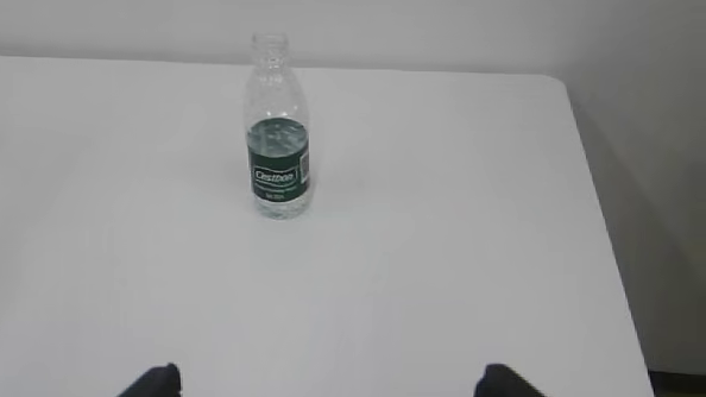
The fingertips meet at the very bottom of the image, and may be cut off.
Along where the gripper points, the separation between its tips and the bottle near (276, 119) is 40.9 cm.
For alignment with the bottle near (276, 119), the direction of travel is left.
